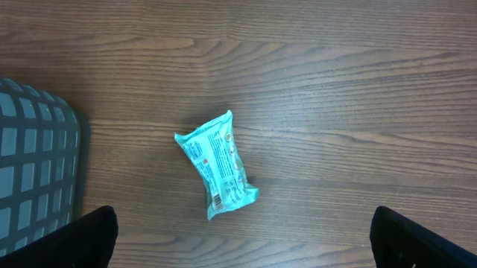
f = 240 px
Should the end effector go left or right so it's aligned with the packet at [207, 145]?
Left, judging by the image.
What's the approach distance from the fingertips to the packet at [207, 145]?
Close to 0.207 metres.
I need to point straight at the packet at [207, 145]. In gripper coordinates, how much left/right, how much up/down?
It's 0.042 metres left and 0.080 metres down.
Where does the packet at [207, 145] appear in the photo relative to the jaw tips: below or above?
The packet at [207, 145] appears above the jaw tips in the photo.
